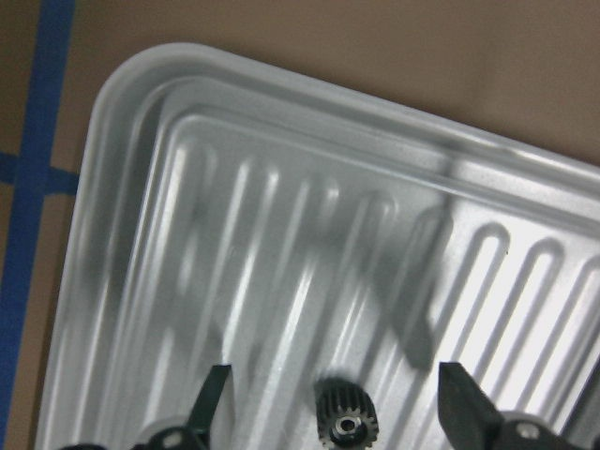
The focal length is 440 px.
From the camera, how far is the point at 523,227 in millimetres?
144

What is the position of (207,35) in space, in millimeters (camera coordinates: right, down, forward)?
(-28, -57, 130)

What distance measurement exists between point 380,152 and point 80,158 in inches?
3.76

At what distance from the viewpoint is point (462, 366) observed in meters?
0.156

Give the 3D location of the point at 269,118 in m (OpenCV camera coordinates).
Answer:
(-0.010, -0.033, 0.135)

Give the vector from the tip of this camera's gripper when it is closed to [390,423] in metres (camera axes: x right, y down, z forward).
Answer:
(0.021, 0.016, 0.002)

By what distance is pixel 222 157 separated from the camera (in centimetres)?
13.8

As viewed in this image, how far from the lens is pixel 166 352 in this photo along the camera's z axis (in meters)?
0.154

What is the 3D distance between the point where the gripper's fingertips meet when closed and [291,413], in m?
0.020

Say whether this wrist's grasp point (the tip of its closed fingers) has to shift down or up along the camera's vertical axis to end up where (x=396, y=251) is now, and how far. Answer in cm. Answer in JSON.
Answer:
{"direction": "up", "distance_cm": 4.9}

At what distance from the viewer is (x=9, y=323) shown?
6.02 inches

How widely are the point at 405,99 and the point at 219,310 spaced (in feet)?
0.304

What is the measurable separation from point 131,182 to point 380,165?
79 mm

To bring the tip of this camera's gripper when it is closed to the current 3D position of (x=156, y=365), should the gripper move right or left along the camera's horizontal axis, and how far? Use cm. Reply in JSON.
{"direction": "left", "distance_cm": 6.4}

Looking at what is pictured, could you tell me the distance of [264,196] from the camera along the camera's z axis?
0.141 metres

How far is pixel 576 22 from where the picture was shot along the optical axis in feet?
0.428

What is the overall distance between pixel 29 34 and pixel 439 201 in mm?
136

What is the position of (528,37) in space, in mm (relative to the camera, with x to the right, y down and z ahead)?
(69, -57, 131)

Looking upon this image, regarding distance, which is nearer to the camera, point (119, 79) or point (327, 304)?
point (119, 79)

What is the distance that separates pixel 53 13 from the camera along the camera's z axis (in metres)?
0.128

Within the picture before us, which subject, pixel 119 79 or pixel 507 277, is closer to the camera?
pixel 119 79

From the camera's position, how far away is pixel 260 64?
0.412ft

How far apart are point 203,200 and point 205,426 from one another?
0.067 meters

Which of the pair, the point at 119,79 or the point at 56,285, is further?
the point at 56,285

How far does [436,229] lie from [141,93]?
10.1 centimetres
